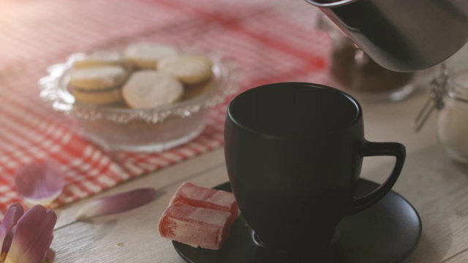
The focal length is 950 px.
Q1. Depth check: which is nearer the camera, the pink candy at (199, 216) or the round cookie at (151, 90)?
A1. the pink candy

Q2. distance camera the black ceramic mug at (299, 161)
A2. about 56.2 centimeters

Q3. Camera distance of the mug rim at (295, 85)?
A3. about 62.1 centimeters

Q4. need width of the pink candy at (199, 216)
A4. about 4.3 centimeters

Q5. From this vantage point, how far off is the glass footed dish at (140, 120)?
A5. about 75.7 centimeters

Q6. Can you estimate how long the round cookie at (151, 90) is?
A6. about 4.9 centimeters

